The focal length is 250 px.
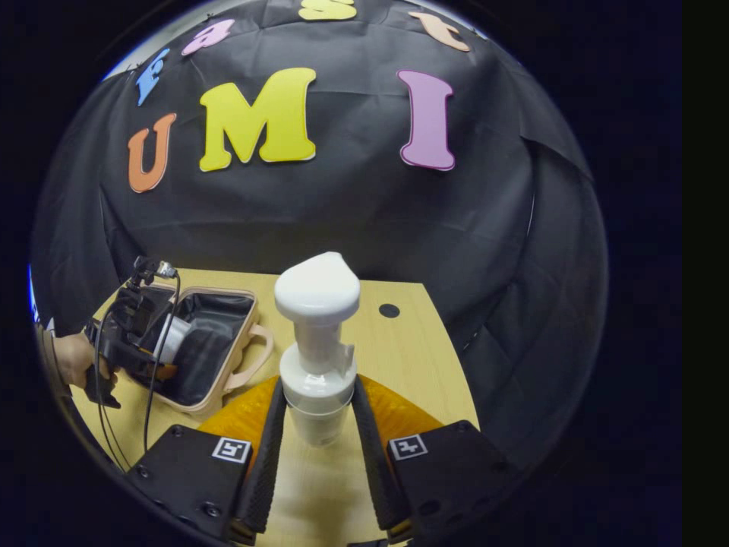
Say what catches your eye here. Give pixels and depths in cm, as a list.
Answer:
- desk (409,358): 50.0 cm
- pump bottle (317,342): 9.3 cm

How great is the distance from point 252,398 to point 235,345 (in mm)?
325

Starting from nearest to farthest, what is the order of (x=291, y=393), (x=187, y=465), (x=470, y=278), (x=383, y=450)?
(x=187, y=465) < (x=383, y=450) < (x=291, y=393) < (x=470, y=278)

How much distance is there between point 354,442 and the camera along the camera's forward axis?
0.307 metres

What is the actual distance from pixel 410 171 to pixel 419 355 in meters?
0.517

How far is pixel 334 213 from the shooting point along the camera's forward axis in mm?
657

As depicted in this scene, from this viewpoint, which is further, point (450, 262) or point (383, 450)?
point (450, 262)

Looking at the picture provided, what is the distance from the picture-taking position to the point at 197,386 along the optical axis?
0.324 m

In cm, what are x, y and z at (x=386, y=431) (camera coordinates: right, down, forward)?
(1.2, 7.0, 8.0)

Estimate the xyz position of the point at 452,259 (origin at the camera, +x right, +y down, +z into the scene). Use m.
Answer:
(0.287, -0.056, 0.769)

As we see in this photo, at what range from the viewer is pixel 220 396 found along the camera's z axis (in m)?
0.310

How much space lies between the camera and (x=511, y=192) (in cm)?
66.6

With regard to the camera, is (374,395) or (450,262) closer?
(374,395)

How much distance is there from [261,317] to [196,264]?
1.268 ft

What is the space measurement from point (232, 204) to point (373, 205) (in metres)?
0.393

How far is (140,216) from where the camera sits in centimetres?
60.3

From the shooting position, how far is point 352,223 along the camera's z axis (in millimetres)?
679

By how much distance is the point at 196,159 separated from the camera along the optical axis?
1.760 ft
